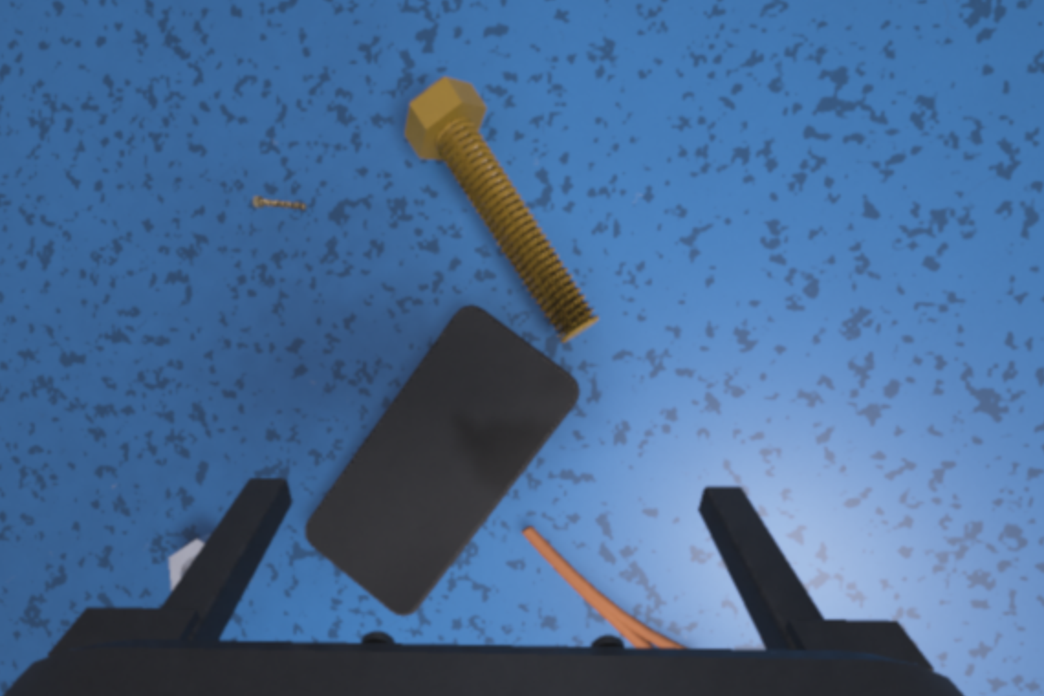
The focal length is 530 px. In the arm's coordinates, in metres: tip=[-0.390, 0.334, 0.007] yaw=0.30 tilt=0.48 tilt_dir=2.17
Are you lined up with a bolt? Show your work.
Bolt: at (493, 196)
Spot straight below the gripper: (529, 443)
Gap right in the image ≈ -0.016 m
Gap up in the image ≈ 0.105 m
Image right, in the arm's axes = (cos(yaw), sin(yaw)) = (cos(0.30), sin(0.30)) = (0.955, 0.296)
Image up, in the arm's axes = (-sin(yaw), cos(yaw)) = (-0.296, 0.955)
Move = gap right * image right + gap up * image up = -0.016 * (0.955, 0.296) + 0.105 * (-0.296, 0.955) = (-0.046, 0.096) m
New position = tip + move = (-0.390, 0.334) + (-0.046, 0.096) = (-0.436, 0.430) m
Distance to move = sqrt((-0.046)^2 + 0.096^2) = 0.106 m
Lined up (within 0.02 m)? 0.106 >= 0.02, so no
